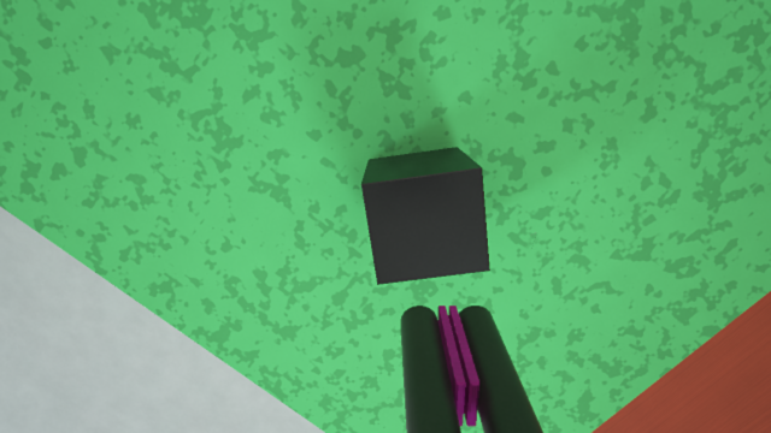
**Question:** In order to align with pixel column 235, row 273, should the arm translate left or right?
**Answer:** left

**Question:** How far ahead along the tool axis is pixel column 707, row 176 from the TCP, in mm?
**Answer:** 152 millimetres

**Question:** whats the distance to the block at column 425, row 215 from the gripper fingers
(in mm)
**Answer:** 82 millimetres

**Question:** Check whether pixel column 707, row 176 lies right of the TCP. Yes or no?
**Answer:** yes

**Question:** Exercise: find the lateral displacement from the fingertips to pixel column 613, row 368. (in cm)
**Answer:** right by 14.2 centimetres

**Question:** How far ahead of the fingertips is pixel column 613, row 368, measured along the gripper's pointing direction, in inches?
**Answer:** 5.8 inches

